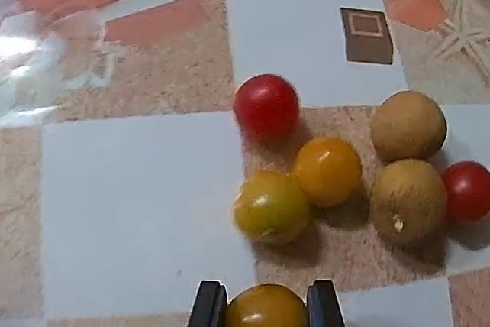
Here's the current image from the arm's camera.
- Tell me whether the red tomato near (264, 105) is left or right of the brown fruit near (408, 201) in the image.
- Left
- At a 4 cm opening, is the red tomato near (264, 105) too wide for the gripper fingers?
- No
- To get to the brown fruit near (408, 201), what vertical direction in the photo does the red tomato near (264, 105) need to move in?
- Down
